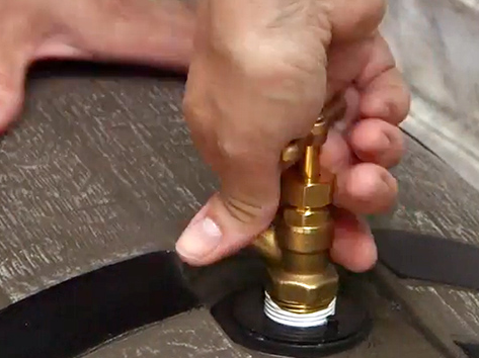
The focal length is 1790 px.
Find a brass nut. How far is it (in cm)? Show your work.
Pixel: (304, 289)
Edges: (269, 290), (336, 288)
Apparent span = √((336 − 269)² + (290 − 288)²) = 67 px
Actual span ≈ 2.7 cm
Distance from the camera = focal length × actual span ÷ apparent span = 1790 × 2.7 ÷ 67 = 72.1 cm
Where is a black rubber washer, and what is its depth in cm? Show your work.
Pixel: (286, 337)
Edges: (215, 319), (369, 333)
Apparent span = √((369 − 215)² + (333 − 319)²) = 155 px
Actual span ≈ 6.3 cm
Distance from the camera = focal length × actual span ÷ apparent span = 1790 × 6.3 ÷ 155 = 72.8 cm
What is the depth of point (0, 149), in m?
0.789
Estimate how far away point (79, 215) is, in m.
0.758
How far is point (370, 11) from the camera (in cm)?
67.2
